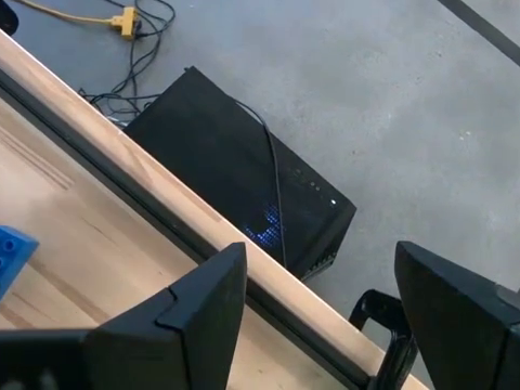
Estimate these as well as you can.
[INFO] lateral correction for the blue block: left
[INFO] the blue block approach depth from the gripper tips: 6.4 inches
